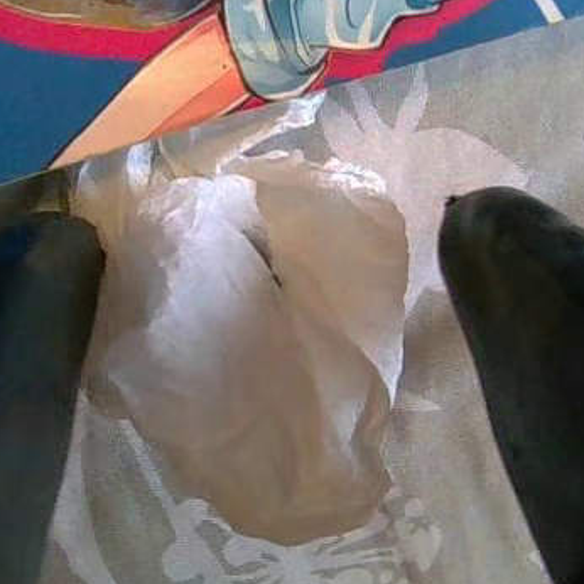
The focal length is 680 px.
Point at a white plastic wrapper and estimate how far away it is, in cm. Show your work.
Position in the image: (245, 348)
Edges: (223, 515), (245, 158)
Size in the image = sqrt((245 - 223)^2 + (515 - 158)^2) = 358 px
Actual size ≈ 5.6 cm
Depth = focal length * actual size / size in the image = 680 * 5.6 / 358 = 10.6 cm
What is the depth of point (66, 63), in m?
0.09
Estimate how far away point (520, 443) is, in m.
0.08
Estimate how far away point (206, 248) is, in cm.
9.9
